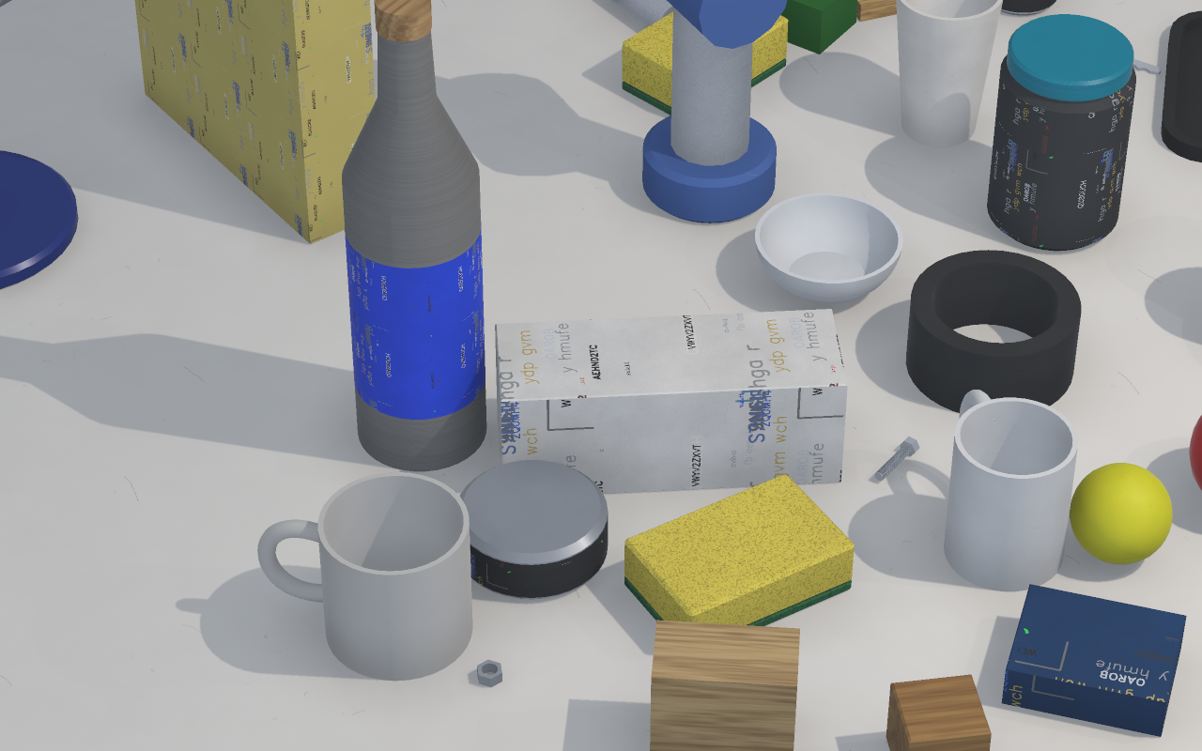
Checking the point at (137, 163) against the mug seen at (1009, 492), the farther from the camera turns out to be the point at (137, 163).
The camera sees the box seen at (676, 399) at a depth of 1.81 m.
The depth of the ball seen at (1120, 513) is 1.77 m.
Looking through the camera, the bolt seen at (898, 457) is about 1.86 m away.
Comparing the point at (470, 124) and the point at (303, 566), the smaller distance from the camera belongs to the point at (303, 566).
